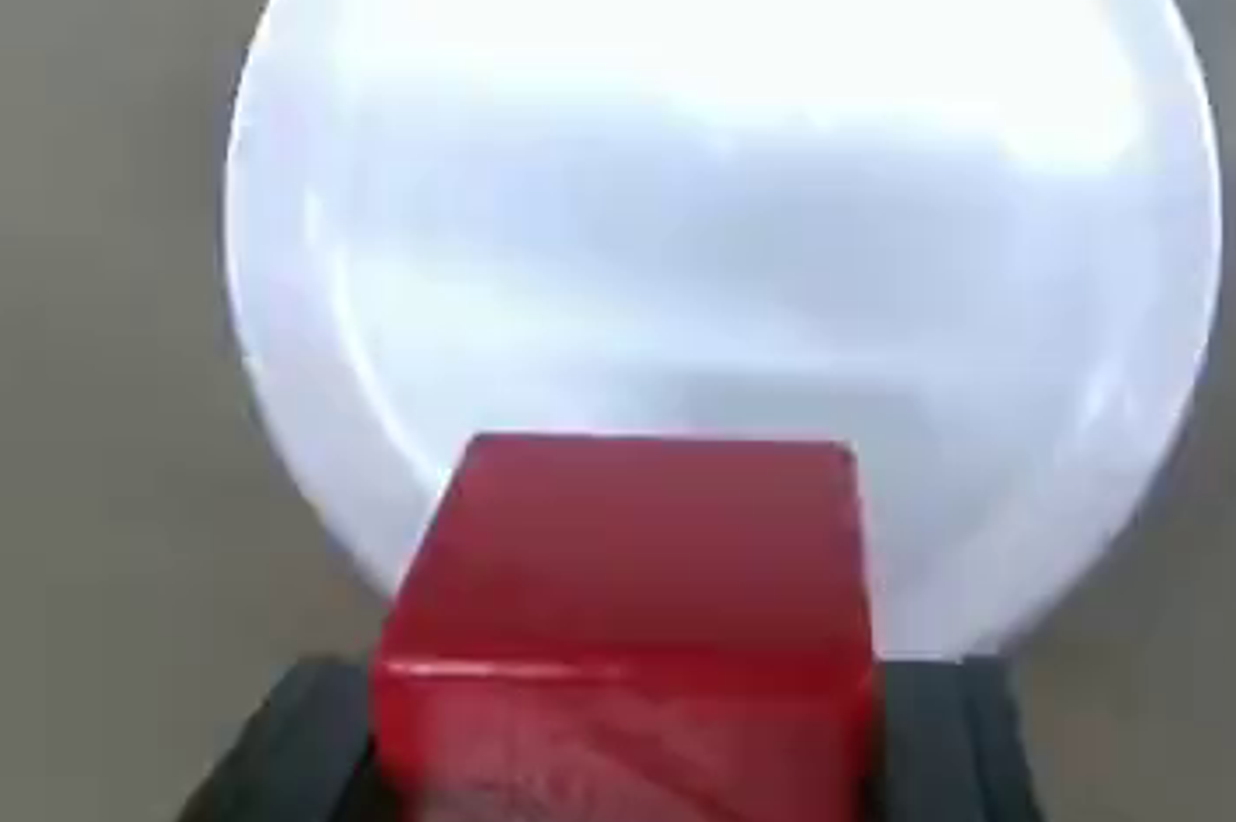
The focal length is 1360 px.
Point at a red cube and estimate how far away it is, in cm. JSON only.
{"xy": [621, 725], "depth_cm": 11.9}
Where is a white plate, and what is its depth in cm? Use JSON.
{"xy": [719, 99], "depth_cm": 25.5}
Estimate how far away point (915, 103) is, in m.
0.250
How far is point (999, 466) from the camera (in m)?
0.252
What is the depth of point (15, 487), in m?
0.291
